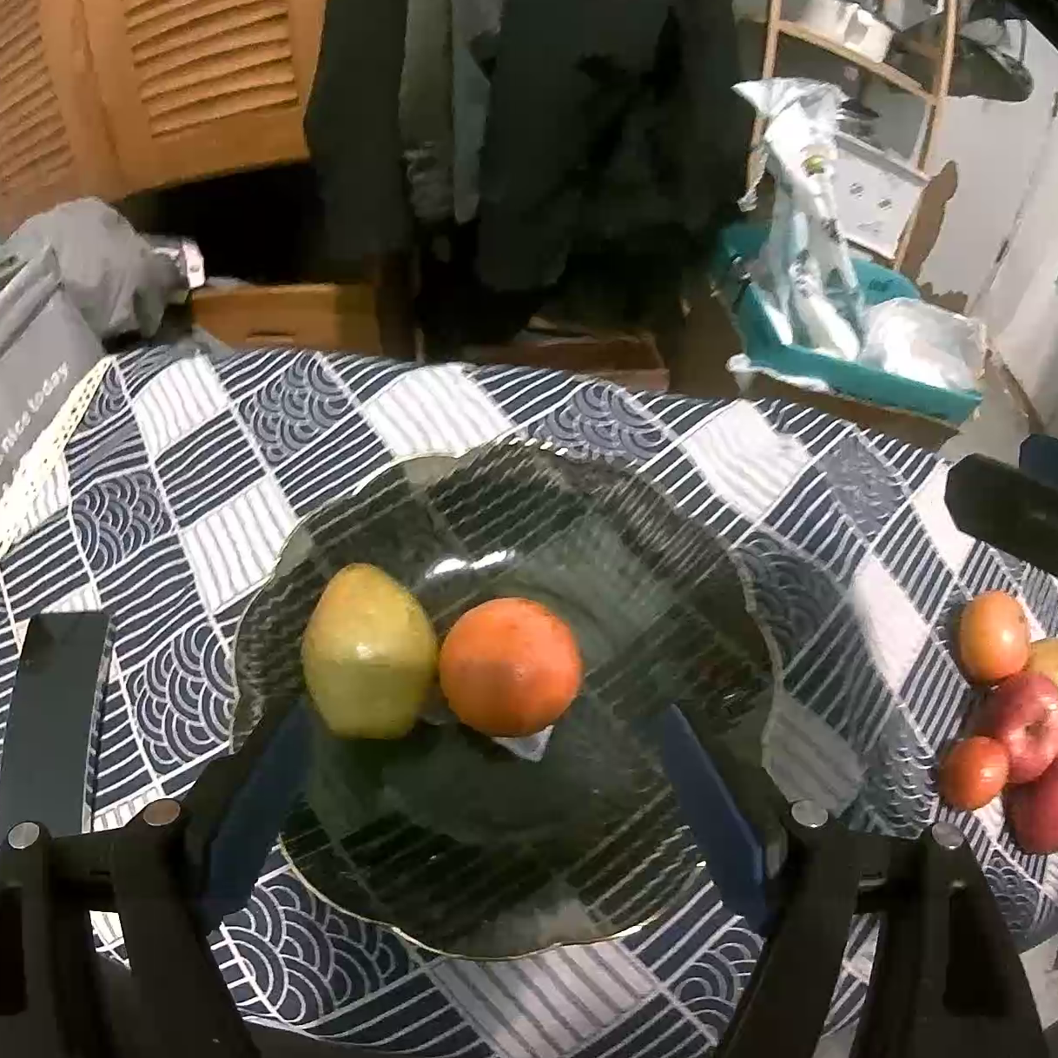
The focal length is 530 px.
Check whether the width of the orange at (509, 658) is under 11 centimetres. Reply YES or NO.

YES

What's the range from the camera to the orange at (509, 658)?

I'd estimate 22.0 centimetres.

